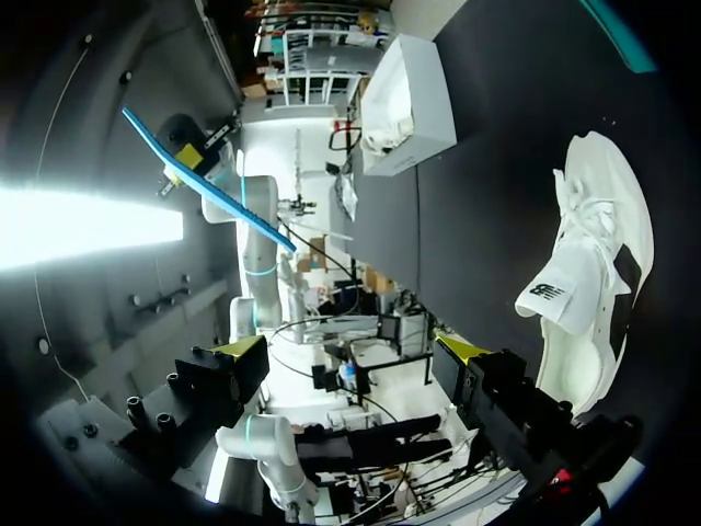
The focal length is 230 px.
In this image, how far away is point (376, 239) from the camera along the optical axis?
1004mm

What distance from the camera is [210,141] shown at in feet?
0.80

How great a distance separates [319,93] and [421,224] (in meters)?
5.15

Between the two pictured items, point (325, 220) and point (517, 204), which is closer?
point (517, 204)

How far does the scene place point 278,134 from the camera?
171.77 inches

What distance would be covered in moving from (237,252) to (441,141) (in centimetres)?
481.7

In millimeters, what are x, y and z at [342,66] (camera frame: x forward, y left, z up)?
(2510, 144, 2783)

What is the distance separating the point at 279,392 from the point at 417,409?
13.279 feet

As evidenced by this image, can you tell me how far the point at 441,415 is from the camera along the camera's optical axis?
1.70 metres

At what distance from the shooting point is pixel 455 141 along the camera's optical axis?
1.274 feet

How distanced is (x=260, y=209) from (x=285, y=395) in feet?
19.32

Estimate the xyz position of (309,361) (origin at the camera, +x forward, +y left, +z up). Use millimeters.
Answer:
(4998, 1002, -2399)

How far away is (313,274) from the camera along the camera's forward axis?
464.7 cm

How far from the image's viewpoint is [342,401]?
16.188 ft

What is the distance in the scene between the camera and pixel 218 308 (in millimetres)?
4465

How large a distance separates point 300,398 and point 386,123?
6032 mm

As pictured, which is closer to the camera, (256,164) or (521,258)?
(521,258)

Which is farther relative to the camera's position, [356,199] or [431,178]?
[356,199]

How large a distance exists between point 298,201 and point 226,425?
5.609ft

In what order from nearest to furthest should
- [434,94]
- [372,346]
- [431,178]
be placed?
[434,94], [431,178], [372,346]

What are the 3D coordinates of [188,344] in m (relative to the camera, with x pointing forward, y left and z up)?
(3.142, 2.876, -1.518)

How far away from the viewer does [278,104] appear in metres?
4.11

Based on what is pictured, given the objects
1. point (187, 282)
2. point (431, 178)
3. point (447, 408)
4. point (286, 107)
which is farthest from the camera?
point (286, 107)
